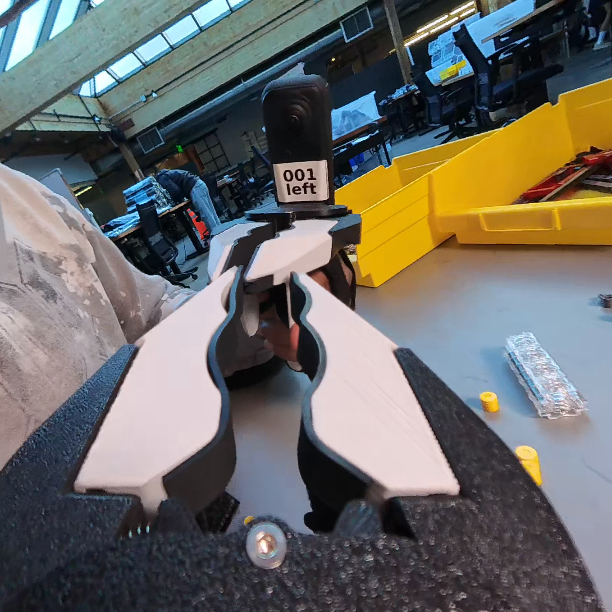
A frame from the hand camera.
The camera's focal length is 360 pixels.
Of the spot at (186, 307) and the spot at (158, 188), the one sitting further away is the spot at (158, 188).
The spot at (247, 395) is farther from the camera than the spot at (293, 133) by 128 millimeters.
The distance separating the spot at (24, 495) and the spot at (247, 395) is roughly 328 millimeters.
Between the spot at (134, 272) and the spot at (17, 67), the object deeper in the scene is the spot at (17, 67).
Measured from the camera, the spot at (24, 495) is 56 millimeters away.
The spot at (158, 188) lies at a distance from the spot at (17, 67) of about 2696 millimeters.
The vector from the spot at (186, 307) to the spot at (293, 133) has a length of 186 millimeters.
